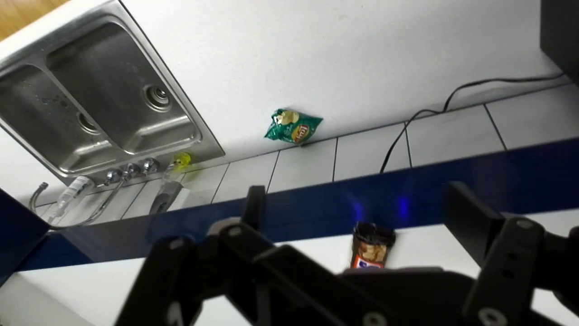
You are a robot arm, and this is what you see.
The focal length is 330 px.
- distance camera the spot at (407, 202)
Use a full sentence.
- Looking through the camera, the spot at (407, 202) is about 296 millimeters away.
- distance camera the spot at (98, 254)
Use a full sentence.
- Looking through the camera, the spot at (98, 254) is about 433 millimeters away.
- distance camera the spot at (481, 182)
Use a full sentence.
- Looking through the camera, the spot at (481, 182) is about 283 millimeters away.
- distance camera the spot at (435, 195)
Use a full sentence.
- Looking through the camera, the spot at (435, 195) is about 290 millimeters away.
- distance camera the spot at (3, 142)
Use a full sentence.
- Looking through the camera, the spot at (3, 142) is about 1310 millimeters away.
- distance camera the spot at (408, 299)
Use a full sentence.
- Looking through the camera, the spot at (408, 299) is about 84 millimeters away.
